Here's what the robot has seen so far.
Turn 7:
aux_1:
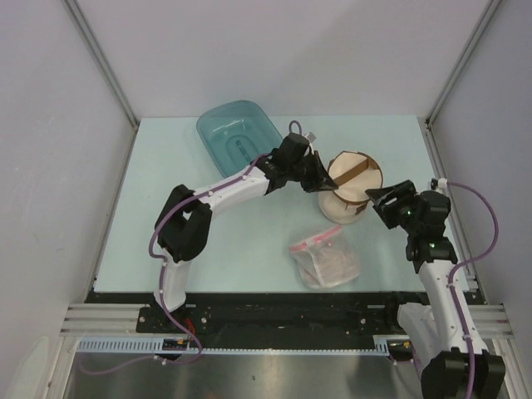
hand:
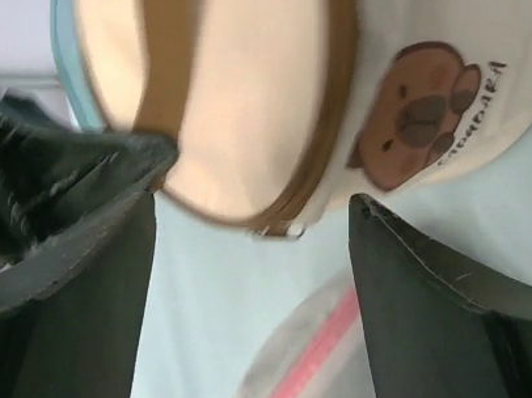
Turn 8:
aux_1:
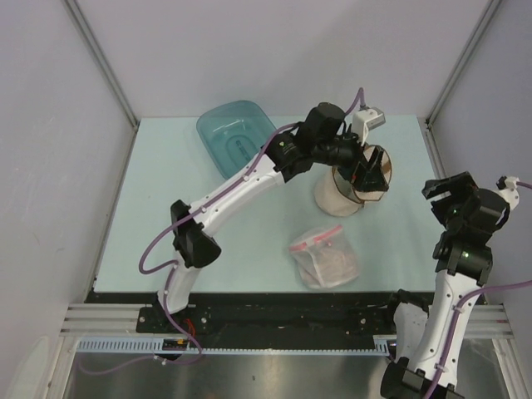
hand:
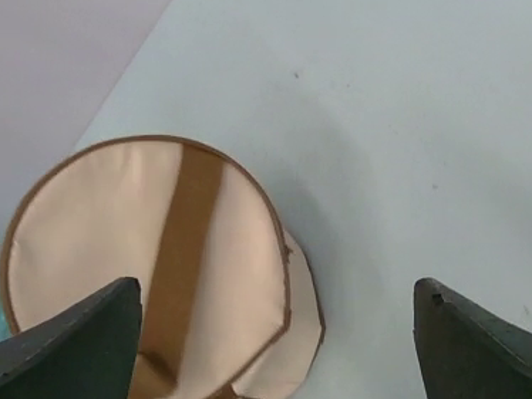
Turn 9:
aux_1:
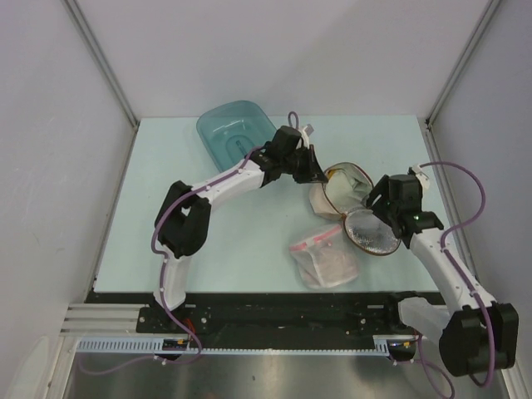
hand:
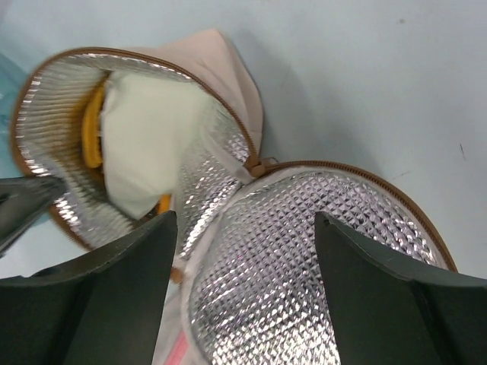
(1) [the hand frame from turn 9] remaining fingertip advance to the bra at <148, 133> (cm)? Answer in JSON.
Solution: {"answer_cm": 11.0}
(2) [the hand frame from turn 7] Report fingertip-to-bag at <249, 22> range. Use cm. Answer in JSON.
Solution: {"answer_cm": 7.0}
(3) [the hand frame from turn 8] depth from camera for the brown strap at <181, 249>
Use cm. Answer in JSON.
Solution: {"answer_cm": 35.9}
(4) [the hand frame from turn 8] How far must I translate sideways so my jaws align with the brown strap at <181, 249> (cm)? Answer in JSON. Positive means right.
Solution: {"right_cm": -6.3}
